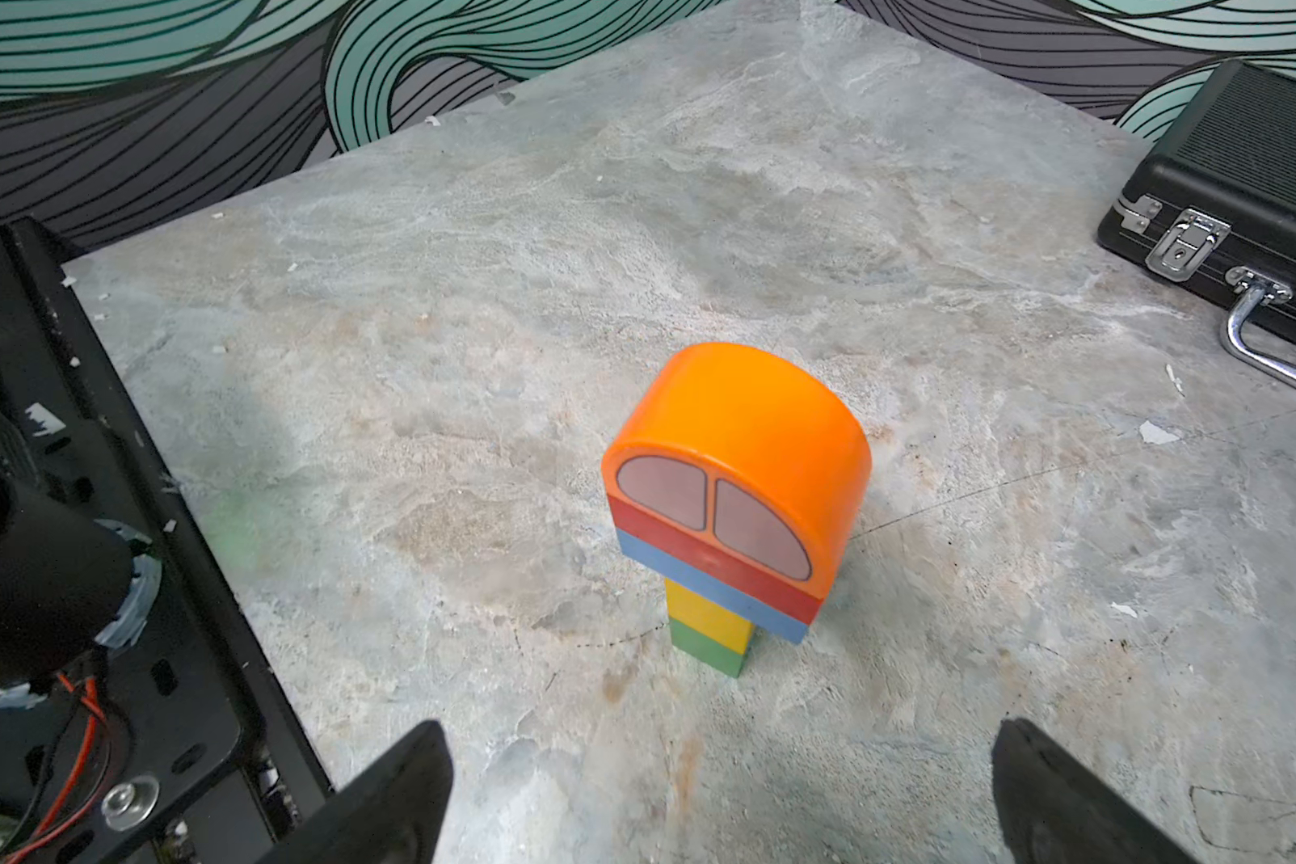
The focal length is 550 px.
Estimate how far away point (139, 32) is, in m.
0.362
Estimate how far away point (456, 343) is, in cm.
32.7
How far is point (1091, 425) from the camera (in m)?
0.314
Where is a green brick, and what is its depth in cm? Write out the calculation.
Pixel: (692, 642)
Edges: (669, 630), (741, 668)
Span in the image = √((741 - 669)² + (668 - 630)²) = 81 px
Real span ≈ 3.2 cm
Distance from the camera = focal length × real span / span in the image = 550 × 3.2 / 81 = 21.7 cm
